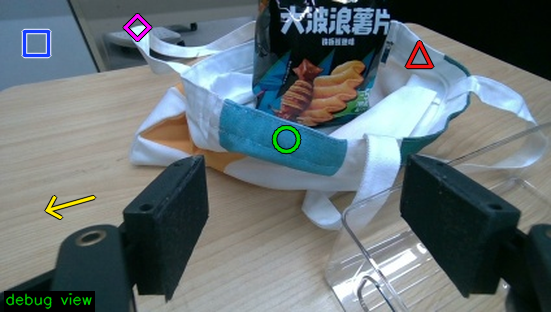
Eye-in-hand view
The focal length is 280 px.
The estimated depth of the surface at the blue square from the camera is 110.8 cm.
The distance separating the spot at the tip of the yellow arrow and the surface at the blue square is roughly 123.5 cm.
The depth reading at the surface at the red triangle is 33.6 cm.
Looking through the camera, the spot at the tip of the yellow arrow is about 25.1 cm away.
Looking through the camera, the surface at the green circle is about 19.6 cm away.
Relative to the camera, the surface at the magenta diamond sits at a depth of 33.6 cm.
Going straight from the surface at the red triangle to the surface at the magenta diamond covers 33.9 cm.
